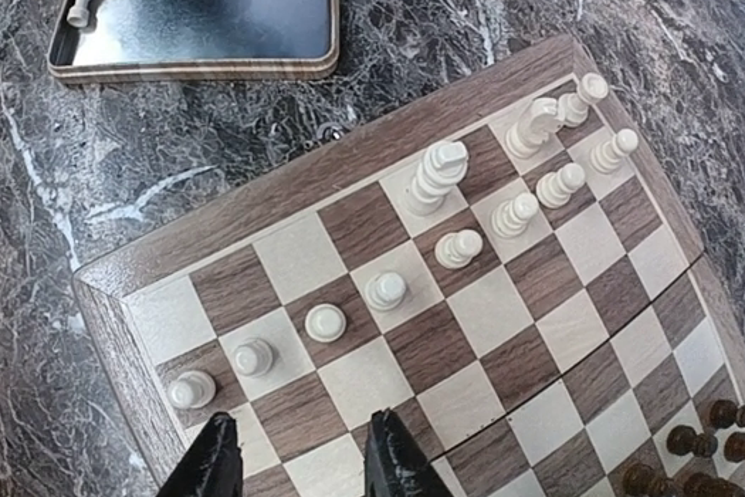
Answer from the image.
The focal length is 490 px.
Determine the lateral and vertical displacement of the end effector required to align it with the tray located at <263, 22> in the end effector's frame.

The in-plane displacement from the gripper axis to the tray located at <263, 22> amounts to 23 mm to the left and 57 mm up.

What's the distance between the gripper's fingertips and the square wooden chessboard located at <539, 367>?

140 mm from the fingertips.

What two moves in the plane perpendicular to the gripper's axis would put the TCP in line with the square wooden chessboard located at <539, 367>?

Move the gripper 102 mm to the right and 63 mm down.

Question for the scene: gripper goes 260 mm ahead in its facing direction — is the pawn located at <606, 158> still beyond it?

No.

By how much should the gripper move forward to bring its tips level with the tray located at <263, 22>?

The tray located at <263, 22> is 219 mm ahead.

